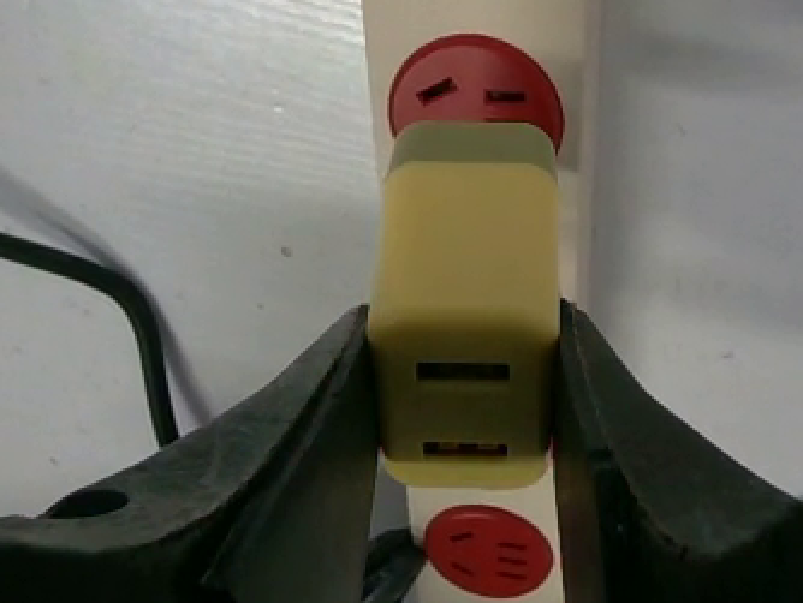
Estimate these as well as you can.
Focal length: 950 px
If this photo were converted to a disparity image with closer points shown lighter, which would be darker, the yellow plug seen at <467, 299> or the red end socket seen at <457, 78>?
the red end socket
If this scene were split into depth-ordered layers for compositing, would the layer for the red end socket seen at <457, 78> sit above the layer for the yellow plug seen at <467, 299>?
no
